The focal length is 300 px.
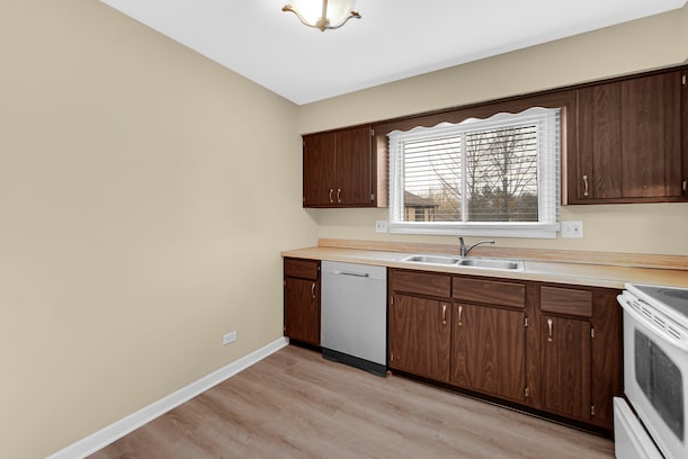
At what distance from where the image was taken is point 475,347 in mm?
2100

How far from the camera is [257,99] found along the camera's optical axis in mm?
2706

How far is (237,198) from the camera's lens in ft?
8.24

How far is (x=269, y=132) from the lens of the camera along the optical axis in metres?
2.84

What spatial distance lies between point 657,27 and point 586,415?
7.65 ft

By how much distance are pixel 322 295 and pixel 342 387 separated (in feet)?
2.57

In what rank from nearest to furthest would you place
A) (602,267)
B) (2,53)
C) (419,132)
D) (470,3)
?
(2,53) < (470,3) < (602,267) < (419,132)

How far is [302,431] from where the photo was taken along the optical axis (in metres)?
1.84

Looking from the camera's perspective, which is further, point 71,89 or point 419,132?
point 419,132

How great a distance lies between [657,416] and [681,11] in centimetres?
219

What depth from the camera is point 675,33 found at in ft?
5.94

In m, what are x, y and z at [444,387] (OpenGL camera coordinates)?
(0.74, -1.17, -2.27)

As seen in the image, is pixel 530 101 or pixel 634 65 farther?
pixel 530 101

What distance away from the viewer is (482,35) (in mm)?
2066

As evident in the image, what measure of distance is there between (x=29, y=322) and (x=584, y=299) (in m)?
2.92

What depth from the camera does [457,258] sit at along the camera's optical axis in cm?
257

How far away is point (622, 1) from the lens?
5.76ft

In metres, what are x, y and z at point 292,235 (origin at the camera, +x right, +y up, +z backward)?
(-0.54, -0.06, -3.15)

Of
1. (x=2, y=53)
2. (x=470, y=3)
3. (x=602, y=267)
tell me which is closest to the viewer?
(x=2, y=53)

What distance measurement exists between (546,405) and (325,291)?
1.73 m

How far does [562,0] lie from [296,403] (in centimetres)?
296

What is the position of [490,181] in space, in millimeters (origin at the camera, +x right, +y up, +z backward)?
(1262, 415, -2651)

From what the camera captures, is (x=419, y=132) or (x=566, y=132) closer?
(x=566, y=132)
